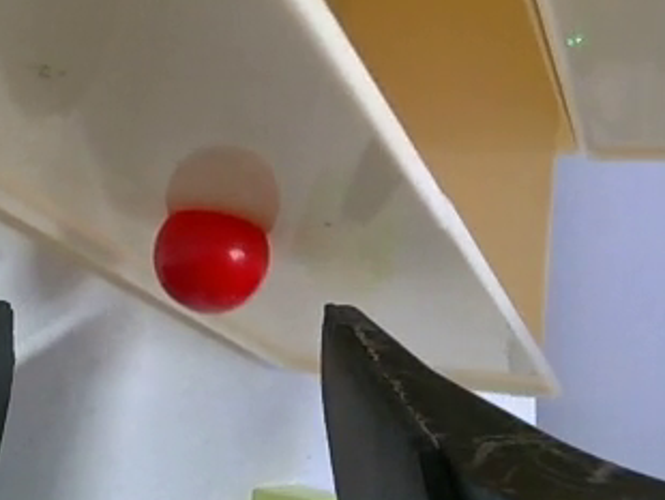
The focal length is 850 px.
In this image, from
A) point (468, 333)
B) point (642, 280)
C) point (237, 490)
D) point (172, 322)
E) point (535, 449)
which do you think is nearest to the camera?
point (535, 449)

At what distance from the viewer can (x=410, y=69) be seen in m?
0.270

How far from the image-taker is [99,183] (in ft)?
0.421

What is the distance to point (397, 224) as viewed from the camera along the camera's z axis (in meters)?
0.127

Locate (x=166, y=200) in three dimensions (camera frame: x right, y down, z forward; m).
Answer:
(-0.026, -0.008, 0.131)

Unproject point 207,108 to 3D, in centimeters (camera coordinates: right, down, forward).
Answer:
(-1.5, -1.7, 9.9)

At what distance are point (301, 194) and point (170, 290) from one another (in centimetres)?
3.2

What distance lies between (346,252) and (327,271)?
0.013m

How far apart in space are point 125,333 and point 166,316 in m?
0.017

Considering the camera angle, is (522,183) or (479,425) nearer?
(479,425)

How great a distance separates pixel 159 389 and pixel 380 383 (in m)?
0.108

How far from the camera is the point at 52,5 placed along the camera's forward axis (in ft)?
0.266

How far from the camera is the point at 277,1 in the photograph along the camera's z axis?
76 mm

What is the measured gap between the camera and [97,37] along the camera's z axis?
86mm

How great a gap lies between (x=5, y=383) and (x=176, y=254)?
1.46 inches

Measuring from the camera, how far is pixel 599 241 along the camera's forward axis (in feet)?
2.250

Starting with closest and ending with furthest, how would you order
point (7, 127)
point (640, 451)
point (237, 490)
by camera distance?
point (7, 127) → point (237, 490) → point (640, 451)

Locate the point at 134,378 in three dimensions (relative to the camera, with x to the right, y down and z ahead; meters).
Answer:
(-0.046, 0.030, 0.191)

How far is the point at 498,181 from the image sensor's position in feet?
0.799

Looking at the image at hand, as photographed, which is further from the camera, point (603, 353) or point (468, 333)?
point (603, 353)

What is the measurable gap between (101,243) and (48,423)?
0.038 metres

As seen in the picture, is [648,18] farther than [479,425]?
Yes

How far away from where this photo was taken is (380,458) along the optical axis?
10.0 centimetres
